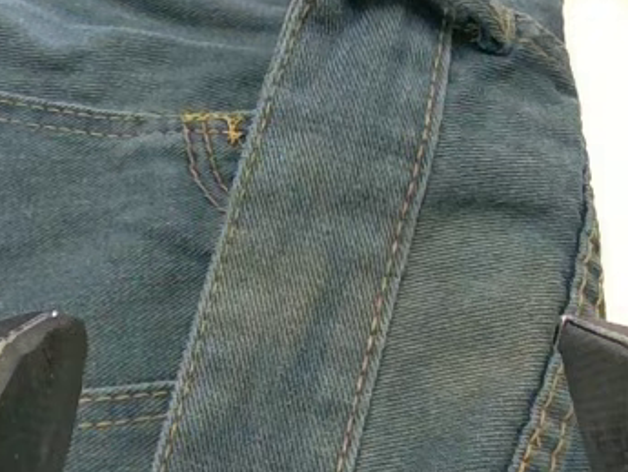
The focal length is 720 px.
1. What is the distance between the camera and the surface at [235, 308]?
17.0 centimeters
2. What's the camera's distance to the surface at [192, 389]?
15.9 centimeters
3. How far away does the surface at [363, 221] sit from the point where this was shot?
19.0 centimeters
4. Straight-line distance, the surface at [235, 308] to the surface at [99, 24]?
10.8 centimeters
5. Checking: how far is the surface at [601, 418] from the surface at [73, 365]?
6.9 centimeters
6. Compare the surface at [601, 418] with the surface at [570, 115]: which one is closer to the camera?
The surface at [601, 418]
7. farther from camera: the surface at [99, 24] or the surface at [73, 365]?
The surface at [99, 24]
